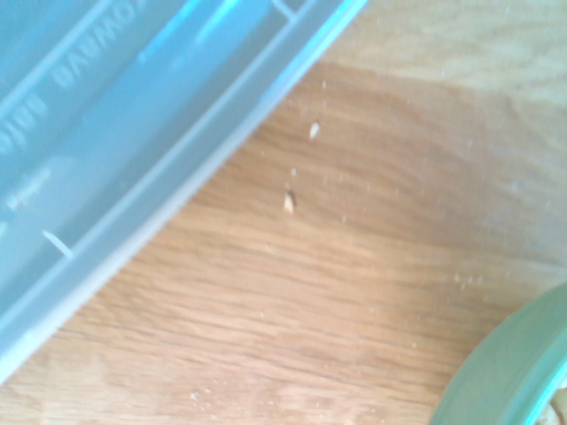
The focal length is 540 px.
In this picture, how far from the camera is the spot at pixel <381, 208> (metres)? Answer: 0.165 m
Where along the depth axis is the spot at pixel <239, 302>, counting from the camera (metres)? Answer: 0.164 m
How much more distant than the spot at pixel <153, 173> is the spot at pixel <280, 105> (metres)? Answer: 0.054 m
please estimate depth for the spot at pixel <218, 135>
Use metres. Answer: 0.111 m
The spot at pixel <43, 92> — depth (metres)? Answer: 0.102 m
